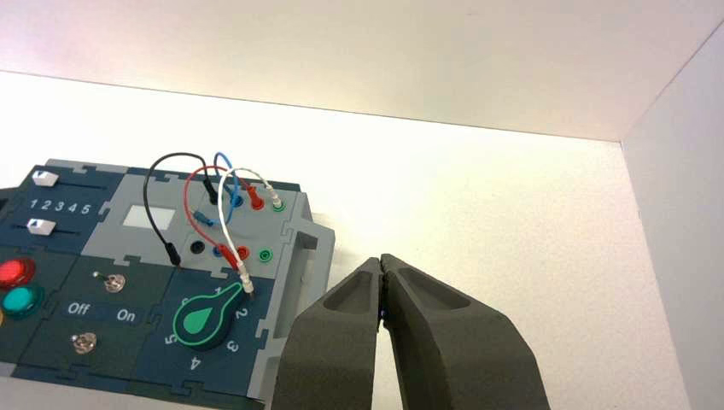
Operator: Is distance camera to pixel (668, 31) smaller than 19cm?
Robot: no
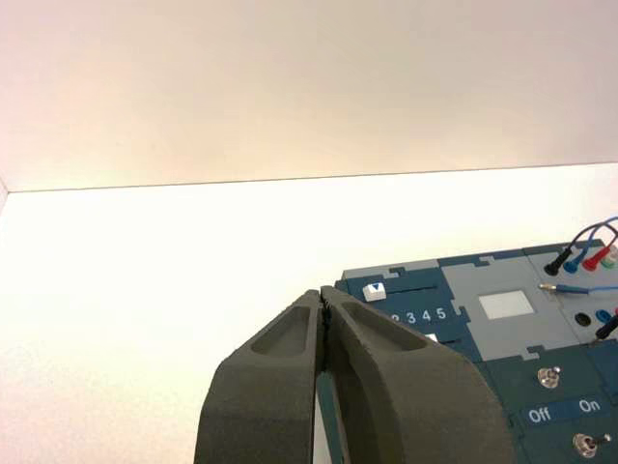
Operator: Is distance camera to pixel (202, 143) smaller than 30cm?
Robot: no
